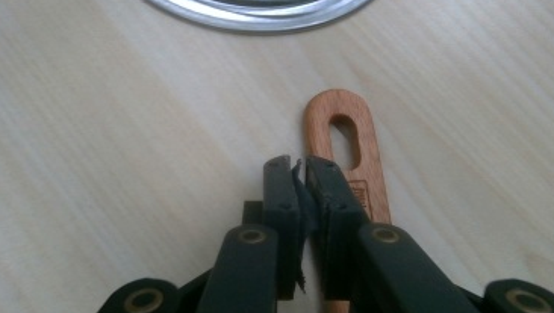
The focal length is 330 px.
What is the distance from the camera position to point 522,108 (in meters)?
0.144

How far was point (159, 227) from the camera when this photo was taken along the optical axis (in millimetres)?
113

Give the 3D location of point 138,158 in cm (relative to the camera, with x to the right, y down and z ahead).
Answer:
(-5.0, 0.1, 11.7)

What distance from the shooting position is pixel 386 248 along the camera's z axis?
0.213 feet

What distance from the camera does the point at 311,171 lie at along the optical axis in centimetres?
9.1

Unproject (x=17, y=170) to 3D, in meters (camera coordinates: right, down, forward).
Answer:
(-0.090, 0.005, 0.111)

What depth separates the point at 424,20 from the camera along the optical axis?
14.9 cm

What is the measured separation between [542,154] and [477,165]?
0.031m

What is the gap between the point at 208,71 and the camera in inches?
5.06

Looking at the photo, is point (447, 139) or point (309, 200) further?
point (447, 139)

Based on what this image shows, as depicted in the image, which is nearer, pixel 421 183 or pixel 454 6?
pixel 421 183

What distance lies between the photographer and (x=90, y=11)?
12.7 centimetres

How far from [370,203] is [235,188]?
0.155 ft

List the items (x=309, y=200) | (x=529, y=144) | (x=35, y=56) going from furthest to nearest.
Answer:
(x=529, y=144)
(x=35, y=56)
(x=309, y=200)

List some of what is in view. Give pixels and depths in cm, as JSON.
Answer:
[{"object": "wooden utensil", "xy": [359, 156], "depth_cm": 12.5}]

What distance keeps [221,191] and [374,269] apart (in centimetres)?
7.0

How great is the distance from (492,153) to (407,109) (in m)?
0.039

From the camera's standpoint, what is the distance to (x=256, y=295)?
5.2cm
